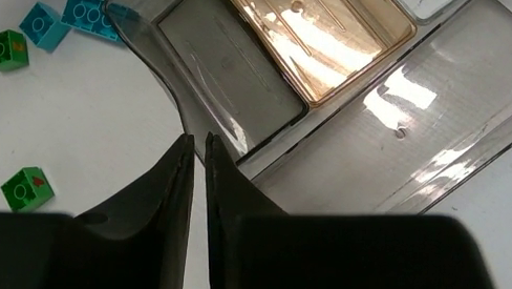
[request] Which half, top or bottom, does the long narrow container at x=427, y=125 occupy after the frame is given a three-quarter turn clockwise?
[reply] top
[request] To put the long narrow container at x=427, y=125 at the image centre by turning the camera, should the camera turn right or left?
[reply] right
